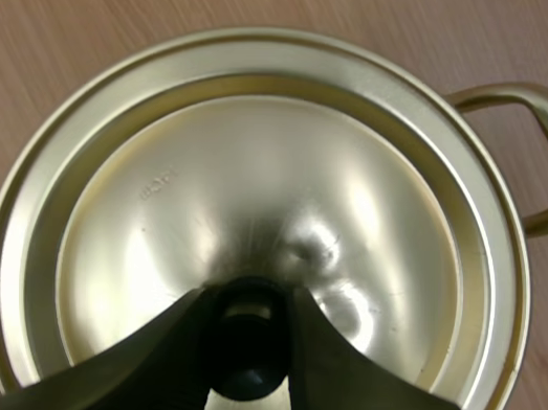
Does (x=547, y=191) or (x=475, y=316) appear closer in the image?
(x=475, y=316)

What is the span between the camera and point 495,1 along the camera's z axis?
0.202 m

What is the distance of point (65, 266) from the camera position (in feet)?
0.469

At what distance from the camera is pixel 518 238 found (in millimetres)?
133

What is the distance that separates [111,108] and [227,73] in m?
0.039

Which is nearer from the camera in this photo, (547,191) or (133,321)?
(133,321)

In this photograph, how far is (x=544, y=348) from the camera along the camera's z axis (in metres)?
0.216

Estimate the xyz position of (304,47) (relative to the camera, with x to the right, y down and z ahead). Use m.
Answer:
(0.010, -0.051, 0.132)

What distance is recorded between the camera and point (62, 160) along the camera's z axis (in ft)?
0.441

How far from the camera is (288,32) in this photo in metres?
0.132

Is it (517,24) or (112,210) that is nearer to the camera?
(112,210)

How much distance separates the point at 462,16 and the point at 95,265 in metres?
0.206

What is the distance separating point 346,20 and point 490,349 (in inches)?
6.40

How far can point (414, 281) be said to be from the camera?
0.142 metres

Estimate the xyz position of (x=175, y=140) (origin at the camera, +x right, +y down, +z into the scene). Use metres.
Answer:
(-0.033, -0.022, 0.140)

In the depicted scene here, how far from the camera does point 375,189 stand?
139 mm

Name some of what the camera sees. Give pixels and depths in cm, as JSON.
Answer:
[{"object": "shiny lid", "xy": [257, 212], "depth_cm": 14.1}]

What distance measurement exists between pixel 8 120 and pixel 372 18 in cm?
18.9
